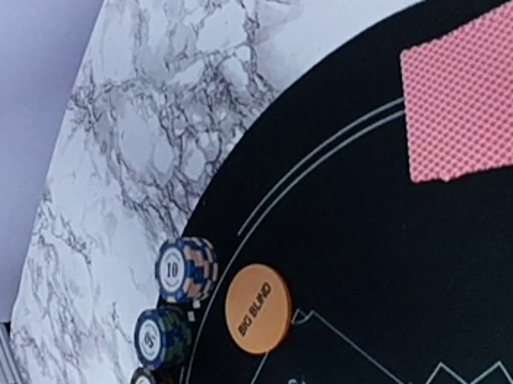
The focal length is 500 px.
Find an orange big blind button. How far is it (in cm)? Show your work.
Location: (257, 305)
Edge pixels: (258, 265), (258, 354)
Size in the image = 354 − 265 = 89 px
True size ≈ 4.9 cm
Depth = focal length × true size ÷ size in the image = 500 × 4.9 ÷ 89 = 27.5 cm
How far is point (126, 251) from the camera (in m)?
0.387
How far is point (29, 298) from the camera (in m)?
0.547
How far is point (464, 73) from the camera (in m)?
0.206
